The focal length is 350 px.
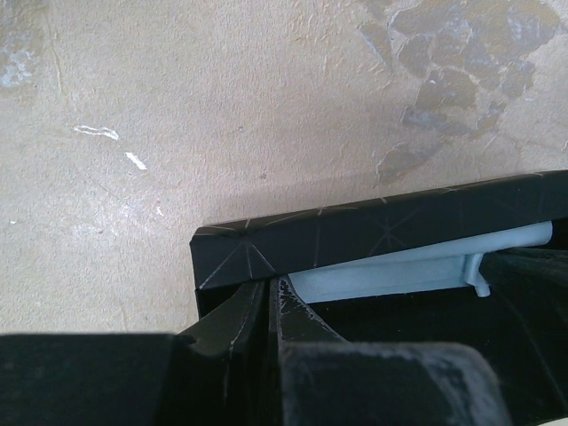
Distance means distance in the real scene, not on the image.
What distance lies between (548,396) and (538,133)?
0.384ft

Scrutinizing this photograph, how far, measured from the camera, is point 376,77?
15.4 centimetres

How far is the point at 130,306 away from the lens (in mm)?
149

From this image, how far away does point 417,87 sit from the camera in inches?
6.16

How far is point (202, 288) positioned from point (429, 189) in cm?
11.1

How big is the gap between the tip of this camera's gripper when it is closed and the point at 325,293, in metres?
0.027

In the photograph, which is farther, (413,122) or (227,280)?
(413,122)

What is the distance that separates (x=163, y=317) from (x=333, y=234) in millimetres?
84

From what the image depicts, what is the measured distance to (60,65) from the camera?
137 mm

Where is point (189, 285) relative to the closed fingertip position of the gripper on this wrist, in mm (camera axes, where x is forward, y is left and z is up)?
(3, 35, -5)

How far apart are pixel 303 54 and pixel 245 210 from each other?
7.2cm

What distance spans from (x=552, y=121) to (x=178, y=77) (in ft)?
0.580

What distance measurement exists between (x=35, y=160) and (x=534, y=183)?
0.202m

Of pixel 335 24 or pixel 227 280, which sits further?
pixel 335 24

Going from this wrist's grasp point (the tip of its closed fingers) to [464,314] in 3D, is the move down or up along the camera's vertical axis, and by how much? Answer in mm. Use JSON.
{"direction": "down", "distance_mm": 19}

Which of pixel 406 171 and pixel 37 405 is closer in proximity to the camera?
pixel 37 405

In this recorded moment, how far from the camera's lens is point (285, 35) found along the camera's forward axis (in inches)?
5.79

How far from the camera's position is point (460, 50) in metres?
0.158

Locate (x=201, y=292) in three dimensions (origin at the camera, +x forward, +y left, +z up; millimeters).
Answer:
(120, 30, -26)

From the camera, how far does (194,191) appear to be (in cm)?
14.8

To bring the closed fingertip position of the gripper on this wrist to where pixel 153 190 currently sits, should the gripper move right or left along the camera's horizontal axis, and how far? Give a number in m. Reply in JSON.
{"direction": "left", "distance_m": 0.049}

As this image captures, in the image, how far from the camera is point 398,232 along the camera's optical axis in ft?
0.419

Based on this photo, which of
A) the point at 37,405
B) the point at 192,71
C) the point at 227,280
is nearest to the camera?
the point at 37,405

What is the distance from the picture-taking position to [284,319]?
86mm

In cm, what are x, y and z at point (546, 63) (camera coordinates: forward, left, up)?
(16.4, -12.4, 7.3)

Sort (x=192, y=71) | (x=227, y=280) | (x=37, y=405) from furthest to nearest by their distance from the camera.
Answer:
(x=192, y=71) > (x=227, y=280) > (x=37, y=405)

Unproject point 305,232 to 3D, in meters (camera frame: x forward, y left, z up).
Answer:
(0.125, -0.006, -0.006)
